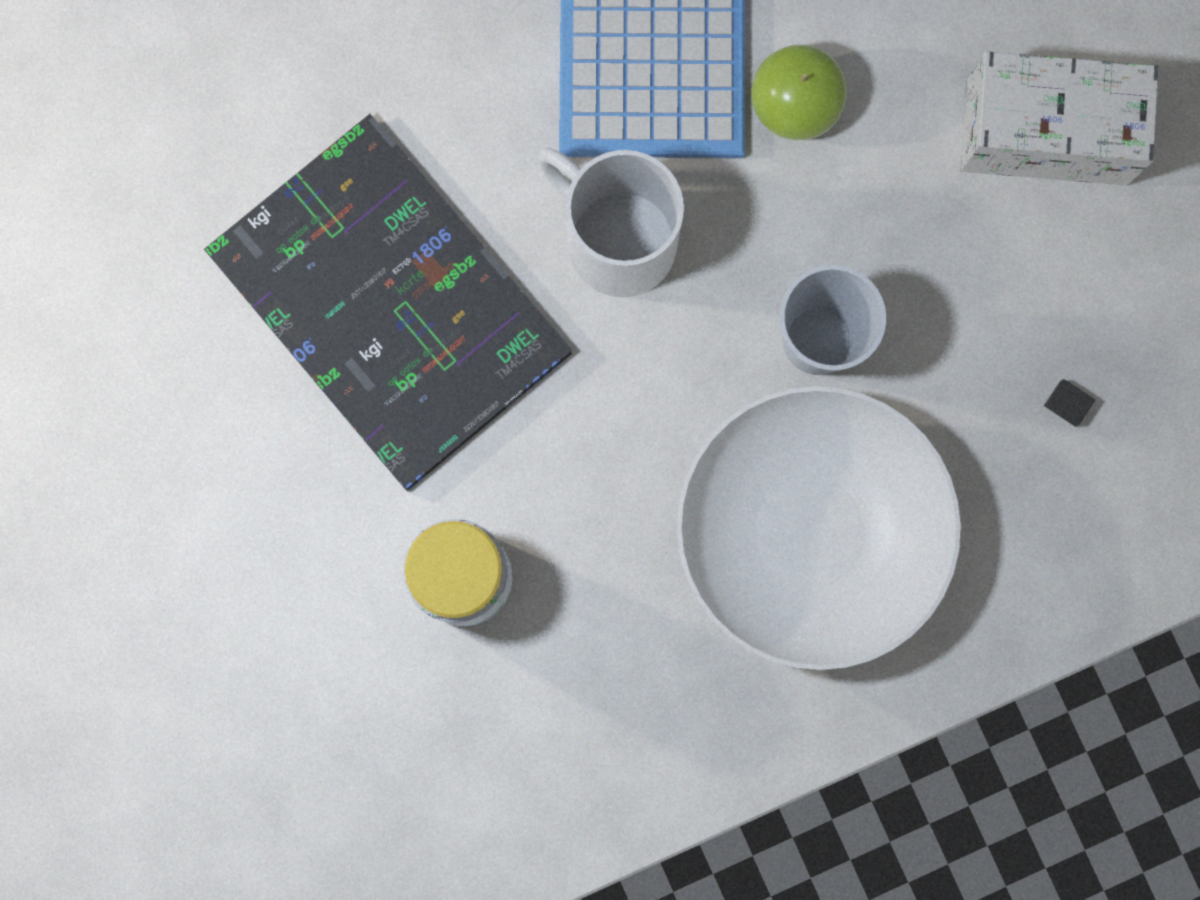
Prompt: Estimate the camera's range to the box @ 1059,118.
Response: ~137 centimetres

Prompt: What's the camera's distance to the cup @ 831,319?
Response: ~143 centimetres

Prompt: The book @ 388,301 — depth?
Response: ~141 centimetres

Prompt: Please determine how far apart the cup @ 831,319 and the book @ 388,301 are.
Response: ~31 centimetres

Prompt: distance from the point at 738,522 to the point at 547,174?
Response: ~27 centimetres

Prompt: How far apart are the point at 307,894 and the bowl @ 818,528 in real space, point to point?
Response: ~43 centimetres

Prompt: Estimate the camera's range to the point at 307,894.
Response: ~139 centimetres

Prompt: Please give distance of the box @ 1059,118 from the point at 452,250.
Response: ~42 centimetres

